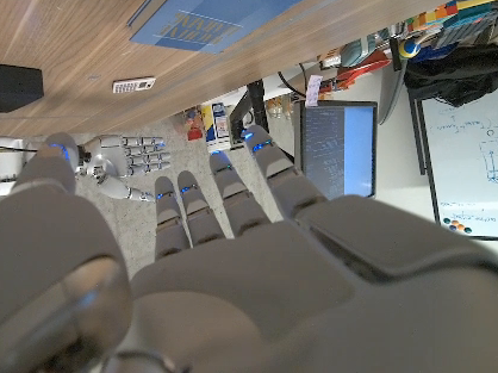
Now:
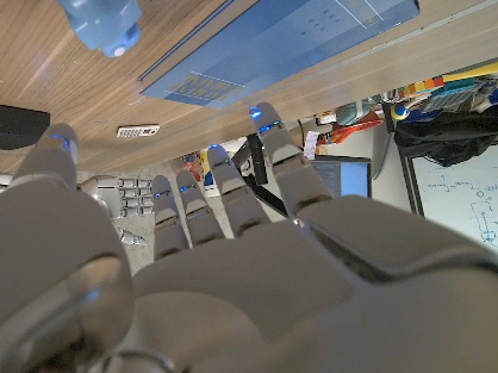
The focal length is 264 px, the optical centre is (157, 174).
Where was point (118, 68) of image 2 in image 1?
[104, 13]
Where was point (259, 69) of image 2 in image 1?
[252, 3]
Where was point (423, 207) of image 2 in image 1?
[430, 151]
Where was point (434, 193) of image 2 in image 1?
[442, 135]
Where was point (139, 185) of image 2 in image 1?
[144, 142]
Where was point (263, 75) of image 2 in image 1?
[258, 10]
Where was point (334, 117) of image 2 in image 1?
[338, 59]
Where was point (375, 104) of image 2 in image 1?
[383, 41]
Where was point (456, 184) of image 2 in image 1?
[466, 124]
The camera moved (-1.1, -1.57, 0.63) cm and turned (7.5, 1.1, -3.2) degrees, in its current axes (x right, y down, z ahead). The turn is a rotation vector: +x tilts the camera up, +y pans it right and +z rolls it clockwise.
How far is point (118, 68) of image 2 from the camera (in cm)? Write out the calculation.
Same point in image 1: (104, 13)
Lens distortion: small, but non-square pixels can throw off triangulation
Depth ≈ 31.3 cm
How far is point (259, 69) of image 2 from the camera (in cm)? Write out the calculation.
Same point in image 1: (252, 3)
Lens distortion: small, but non-square pixels can throw off triangulation
Depth ≈ 31.5 cm
